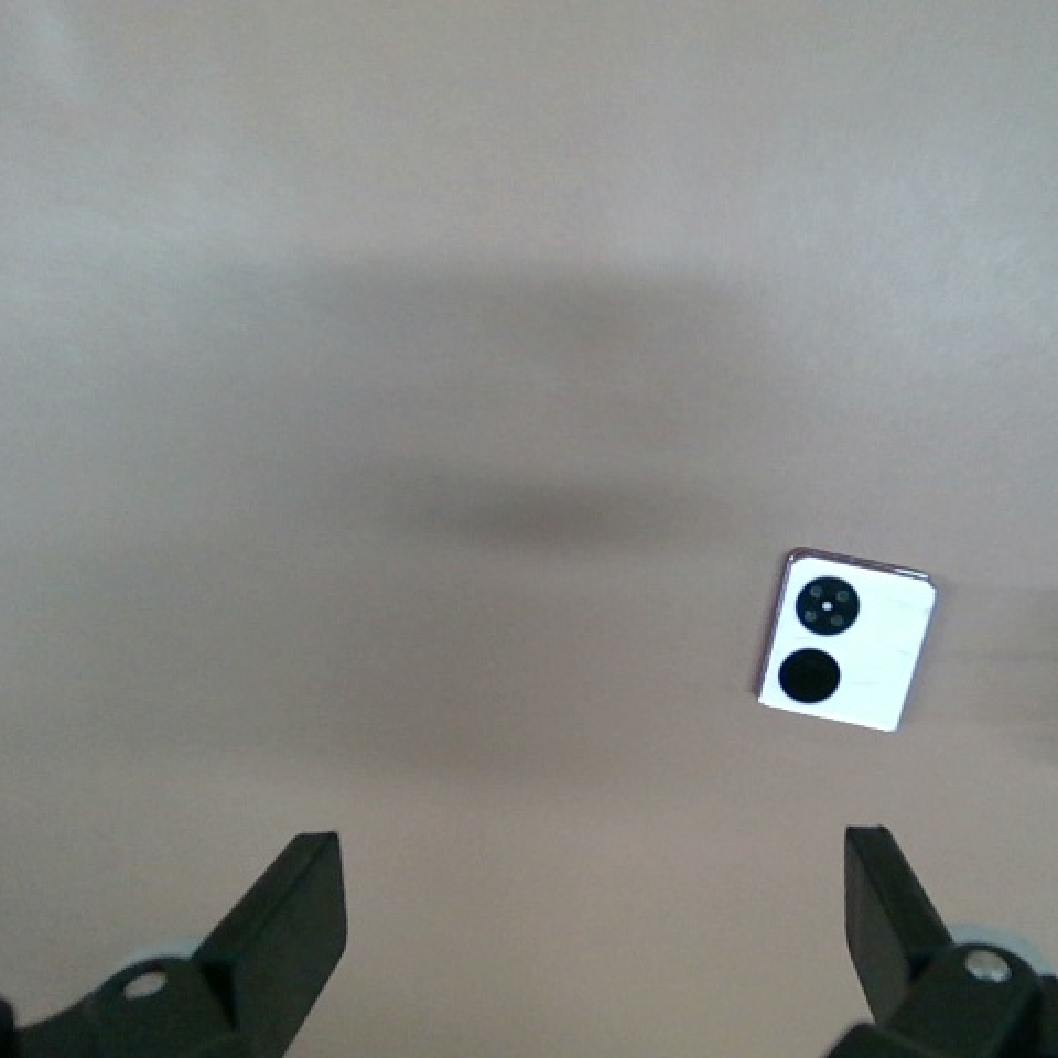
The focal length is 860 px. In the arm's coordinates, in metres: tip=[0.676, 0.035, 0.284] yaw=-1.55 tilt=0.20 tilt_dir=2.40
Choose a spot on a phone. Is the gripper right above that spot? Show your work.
Phone: pixel (862, 644)
Going straight down, the gripper lands at: (699, 510)
Gap right in the image ≈ 0.085 m
Gap up in the image ≈ -0.069 m
Image right, in the arm's axes = (cos(yaw), sin(yaw)) = (cos(-1.55), sin(-1.55)) = (0.021, -1.000)
Image up, in the arm's axes = (-sin(yaw), cos(yaw)) = (1.000, 0.021)
Move = gap right × image right + gap up × image up = 0.085 × (0.021, -1.000) + (-0.069) × (1.000, 0.021) = (-0.067, -0.086) m
New position = tip + move = (0.676, 0.035) + (-0.067, -0.086) = (0.609, -0.051) m
Length of the move = √((-0.067)² + (-0.086)²) = 0.109 m
Lined up (within 0.02 m)? 0.109 ≥ 0.02, so no
